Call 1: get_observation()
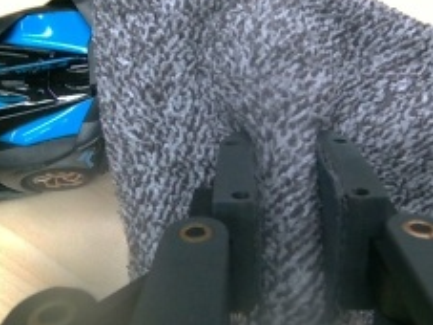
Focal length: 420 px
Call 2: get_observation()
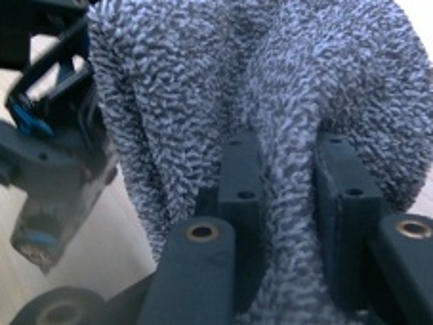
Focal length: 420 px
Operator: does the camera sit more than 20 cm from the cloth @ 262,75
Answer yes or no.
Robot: no
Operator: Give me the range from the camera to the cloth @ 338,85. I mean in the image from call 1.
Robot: 9.4 cm
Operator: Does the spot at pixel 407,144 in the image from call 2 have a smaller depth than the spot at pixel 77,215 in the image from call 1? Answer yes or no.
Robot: yes
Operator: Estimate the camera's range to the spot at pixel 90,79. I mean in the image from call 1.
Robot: 14.4 cm
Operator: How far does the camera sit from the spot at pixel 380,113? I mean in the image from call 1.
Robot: 9.5 cm
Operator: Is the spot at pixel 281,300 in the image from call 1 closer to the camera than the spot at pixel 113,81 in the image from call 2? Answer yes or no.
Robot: yes
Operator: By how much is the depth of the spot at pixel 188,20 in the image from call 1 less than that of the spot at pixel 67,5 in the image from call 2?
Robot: 9.6 cm
